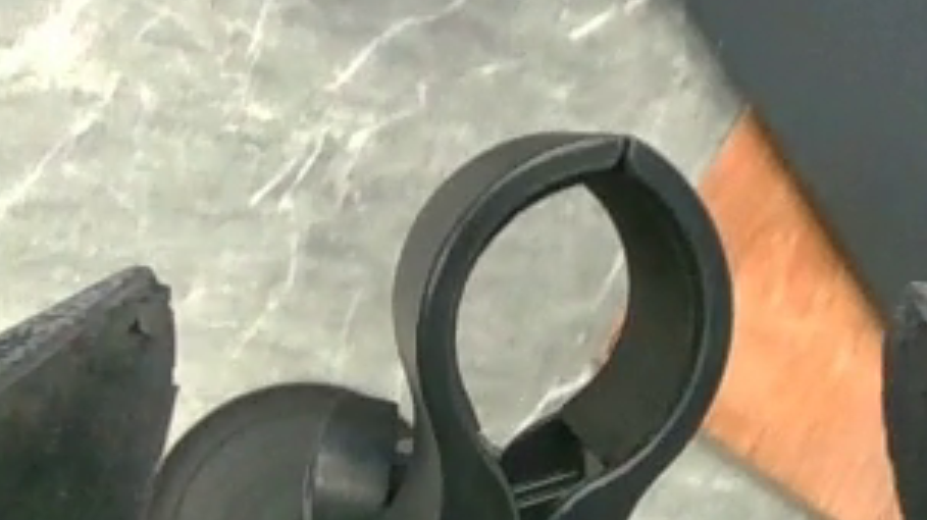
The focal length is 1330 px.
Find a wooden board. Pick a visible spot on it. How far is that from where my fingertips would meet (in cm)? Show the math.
Where the fingertips would meet: at (529, 298), depth ~ 14.9 cm
Wooden board: at (800, 411), depth ~ 52.0 cm
Ahead = object depth - fingertip depth = 52.0 - 14.9 = 37.1 cm
Right of the fingertips ~ 9.1 cm
Down from the fingertips ~ 8.8 cm
Distance = sqrt(ahead**2 + right**2 + down**2) = sqrt(37.1**2 + 9.1**2 + 8.8**2) = 39.2 cm
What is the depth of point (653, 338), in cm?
20.9
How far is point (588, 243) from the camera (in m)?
0.53
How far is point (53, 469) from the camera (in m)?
0.11
